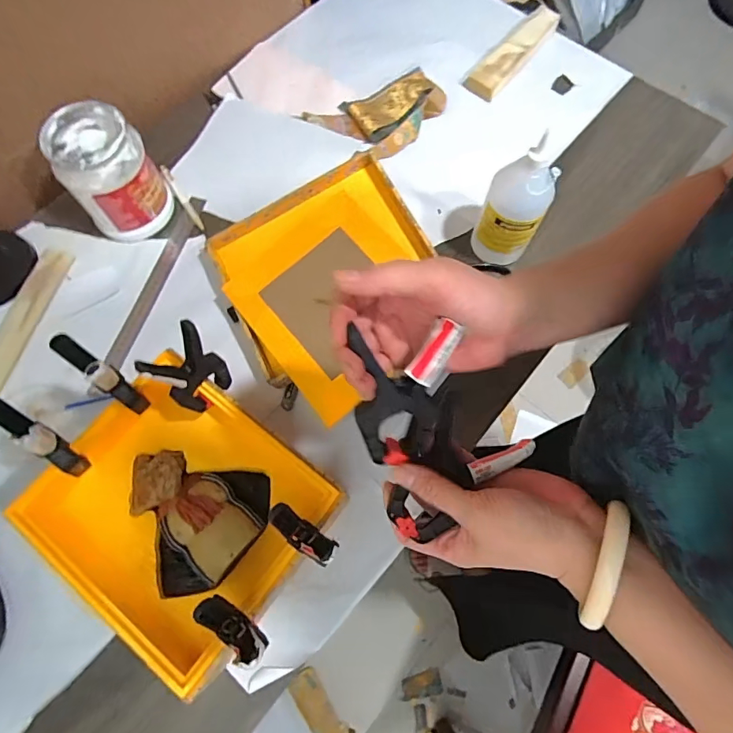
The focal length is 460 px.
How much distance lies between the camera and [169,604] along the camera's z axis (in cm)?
45.9

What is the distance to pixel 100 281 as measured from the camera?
661 mm

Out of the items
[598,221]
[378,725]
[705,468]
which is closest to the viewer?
[705,468]

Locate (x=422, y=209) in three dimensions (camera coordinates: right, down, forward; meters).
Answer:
(0.084, -0.237, 0.693)

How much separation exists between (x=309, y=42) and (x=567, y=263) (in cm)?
78.2

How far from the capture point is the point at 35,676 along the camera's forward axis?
1.624ft

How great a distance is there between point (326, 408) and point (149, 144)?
774mm

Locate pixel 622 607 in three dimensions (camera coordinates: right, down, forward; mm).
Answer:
(151, 142, 272)

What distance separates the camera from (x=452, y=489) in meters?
0.311

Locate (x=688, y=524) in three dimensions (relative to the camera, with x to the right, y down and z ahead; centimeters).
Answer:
(16.0, 7.8, 22.8)

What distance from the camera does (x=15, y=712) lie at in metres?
0.479

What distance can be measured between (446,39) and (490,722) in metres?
1.485

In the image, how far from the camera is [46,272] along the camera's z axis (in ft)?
2.124

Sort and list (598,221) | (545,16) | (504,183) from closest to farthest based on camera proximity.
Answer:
(504,183) → (598,221) → (545,16)

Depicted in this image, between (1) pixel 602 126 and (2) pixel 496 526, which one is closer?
(2) pixel 496 526

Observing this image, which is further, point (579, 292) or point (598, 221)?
point (598, 221)

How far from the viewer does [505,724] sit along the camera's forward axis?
1.078 metres

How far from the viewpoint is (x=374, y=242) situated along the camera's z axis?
59.1 cm

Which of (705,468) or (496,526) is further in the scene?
(496,526)

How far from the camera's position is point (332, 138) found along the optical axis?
2.468ft

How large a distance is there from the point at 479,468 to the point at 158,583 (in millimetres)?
355

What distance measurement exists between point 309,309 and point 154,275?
274 mm

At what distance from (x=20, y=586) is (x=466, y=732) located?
3.399ft
